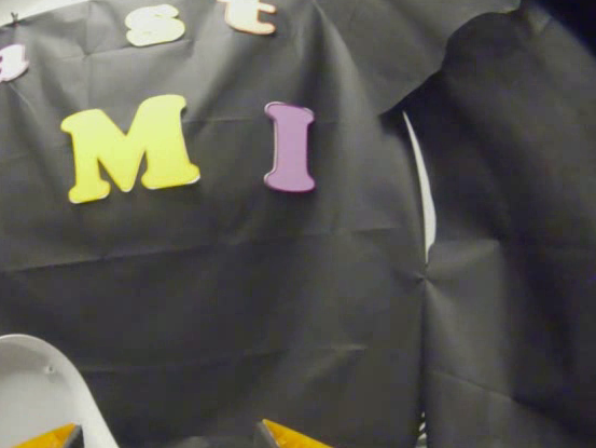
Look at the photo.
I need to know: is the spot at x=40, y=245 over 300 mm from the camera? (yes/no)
Yes.
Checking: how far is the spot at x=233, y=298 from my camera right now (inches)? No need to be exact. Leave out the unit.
39
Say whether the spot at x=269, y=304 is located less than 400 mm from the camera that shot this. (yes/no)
No.
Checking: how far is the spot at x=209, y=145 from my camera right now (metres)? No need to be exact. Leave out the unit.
0.96
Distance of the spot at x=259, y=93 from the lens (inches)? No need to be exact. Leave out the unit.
40
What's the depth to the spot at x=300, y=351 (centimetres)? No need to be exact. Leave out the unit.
105
